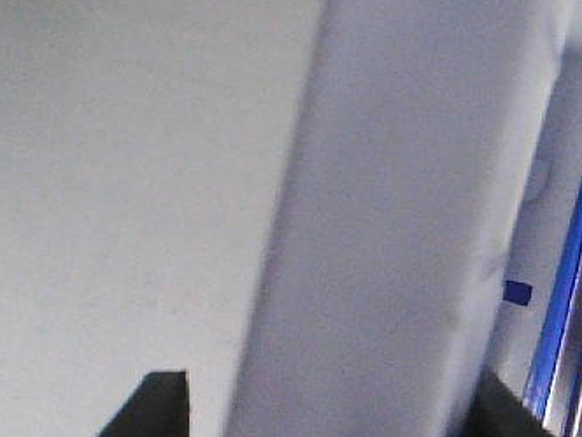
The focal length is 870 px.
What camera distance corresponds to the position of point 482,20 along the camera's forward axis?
72 mm

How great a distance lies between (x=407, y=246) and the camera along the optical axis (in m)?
0.07

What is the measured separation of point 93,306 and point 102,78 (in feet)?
0.27

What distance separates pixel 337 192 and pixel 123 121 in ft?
0.81

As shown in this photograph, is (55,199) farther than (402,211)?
Yes

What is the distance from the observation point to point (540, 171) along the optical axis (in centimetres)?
27.4

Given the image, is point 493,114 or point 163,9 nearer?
point 493,114

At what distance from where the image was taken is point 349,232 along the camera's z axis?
0.08 meters

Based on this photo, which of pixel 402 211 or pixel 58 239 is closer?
pixel 402 211

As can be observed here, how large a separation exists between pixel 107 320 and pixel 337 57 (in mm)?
252

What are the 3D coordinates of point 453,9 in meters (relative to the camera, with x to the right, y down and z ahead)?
(0.014, -0.018, 0.072)

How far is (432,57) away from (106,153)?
0.25 m

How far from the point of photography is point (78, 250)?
0.31 meters

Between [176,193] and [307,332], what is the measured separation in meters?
0.23

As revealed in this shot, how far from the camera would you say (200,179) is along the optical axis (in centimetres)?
30.4

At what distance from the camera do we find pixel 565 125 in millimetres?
281

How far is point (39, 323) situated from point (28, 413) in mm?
33

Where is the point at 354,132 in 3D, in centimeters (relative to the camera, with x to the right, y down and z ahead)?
(0.6, -0.7, 7.4)

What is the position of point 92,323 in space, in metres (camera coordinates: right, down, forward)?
(-0.071, 0.037, 0.313)

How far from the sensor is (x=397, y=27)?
0.07 m

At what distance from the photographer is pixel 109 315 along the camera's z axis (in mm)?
311
